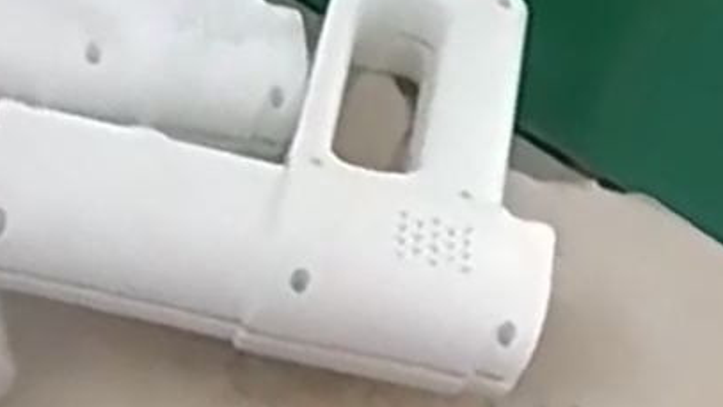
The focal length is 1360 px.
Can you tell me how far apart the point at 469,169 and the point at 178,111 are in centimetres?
11.5

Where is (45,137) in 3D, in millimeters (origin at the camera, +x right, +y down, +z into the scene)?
(-109, -23, 465)

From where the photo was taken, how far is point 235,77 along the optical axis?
0.532m

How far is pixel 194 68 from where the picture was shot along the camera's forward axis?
1.721ft

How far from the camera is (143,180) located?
0.467 meters

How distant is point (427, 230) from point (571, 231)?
10.3cm

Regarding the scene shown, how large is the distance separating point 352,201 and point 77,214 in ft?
0.333

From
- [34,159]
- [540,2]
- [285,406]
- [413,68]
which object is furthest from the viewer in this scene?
[540,2]

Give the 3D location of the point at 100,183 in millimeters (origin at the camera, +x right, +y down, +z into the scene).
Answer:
(-90, -7, 465)

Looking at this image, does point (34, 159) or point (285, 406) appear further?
point (285, 406)

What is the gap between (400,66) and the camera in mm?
608

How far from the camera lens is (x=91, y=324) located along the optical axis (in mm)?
518

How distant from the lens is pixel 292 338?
0.485 m

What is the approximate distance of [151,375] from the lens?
0.517 meters

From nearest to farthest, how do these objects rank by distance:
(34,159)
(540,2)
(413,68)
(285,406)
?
(34,159), (285,406), (413,68), (540,2)

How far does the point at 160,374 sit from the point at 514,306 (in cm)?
13.9

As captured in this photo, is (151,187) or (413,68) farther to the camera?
(413,68)

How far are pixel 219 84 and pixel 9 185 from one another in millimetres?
102

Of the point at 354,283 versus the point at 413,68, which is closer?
the point at 354,283

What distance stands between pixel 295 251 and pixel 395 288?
0.124 ft

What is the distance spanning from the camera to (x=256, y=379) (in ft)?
1.741

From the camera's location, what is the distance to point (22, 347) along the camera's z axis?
0.508 meters

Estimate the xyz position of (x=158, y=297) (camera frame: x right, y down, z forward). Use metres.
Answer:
(-0.072, 0.033, 0.478)
